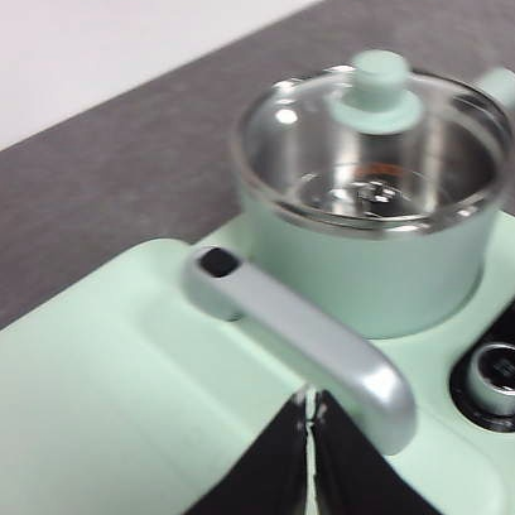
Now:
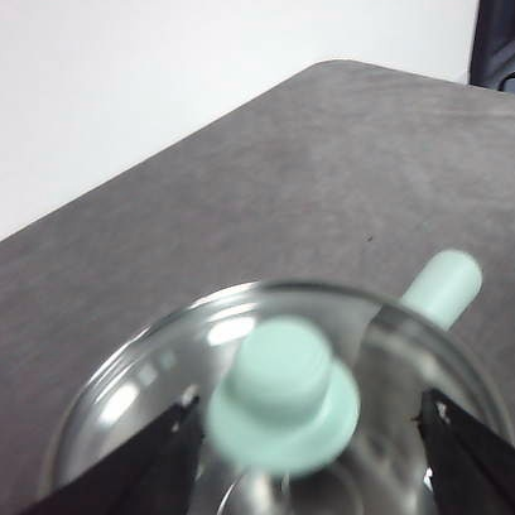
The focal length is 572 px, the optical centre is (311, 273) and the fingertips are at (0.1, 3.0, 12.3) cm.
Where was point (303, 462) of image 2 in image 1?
[382, 130]
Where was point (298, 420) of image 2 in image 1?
[384, 105]
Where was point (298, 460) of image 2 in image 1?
[380, 128]
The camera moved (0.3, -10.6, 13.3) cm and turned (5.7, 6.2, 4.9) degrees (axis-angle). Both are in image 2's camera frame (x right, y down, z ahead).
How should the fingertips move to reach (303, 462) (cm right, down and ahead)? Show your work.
Match in image 1: (382, 130)
Lens distortion: small
Without the rotation = (382, 130) rotated by (-5.7, -6.2, -4.9) degrees = (309, 187)
Disparity in y = 187 - 462 = -275 px
Pixels from centre = 187 - 273 = -86 px
Depth = (focal length * move down - pixels from centre * move ahead) / disparity = (572 * (-10.6) - (-86) * 13.3) / (-275) = (-6063.2 - (-1143.8)) / (-275) = -4919.4 / (-275) = 17.9 cm
Right of the camera = (x - centre x) * depth / focal length = (303 - 311) * 17.9 / 572 = -0.3 cm
Down from the camera = (y - centre y) * depth / focal length = (462 - 273) * 17.9 / 572 = 5.9 cm
Offset = (right, down, depth) - fingertips = (-0.3, 5.9, 17.9) - (0.1, 3.0, 12.3) = (-0.4, 2.9, 5.6) cm
Between the fingers? no
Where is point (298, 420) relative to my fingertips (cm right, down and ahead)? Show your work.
Match in image 1: (384, 105)
Lens distortion: small
Without the rotation = (384, 105) rotated by (-5.7, -6.2, -4.9) degrees = (309, 163)
Disparity in y = 163 - 420 = -257 px
Pixels from centre = 163 - 273 = -110 px
Depth = (focal length * move down - pixels from centre * move ahead) / disparity = (572 * (-10.6) - (-110) * 13.3) / (-257) = (-6063.2 - (-1463)) / (-257) = -4600.2 / (-257) = 17.9 cm
Right of the camera = (x - centre x) * depth / focal length = (298 - 311) * 17.9 / 572 = -0.4 cm
Down from the camera = (y - centre y) * depth / focal length = (420 - 273) * 17.9 / 572 = 4.6 cm
Offset = (right, down, depth) - fingertips = (-0.4, 4.6, 17.9) - (0.1, 3.0, 12.3) = (-0.5, 1.6, 5.6) cm
Between the fingers? no
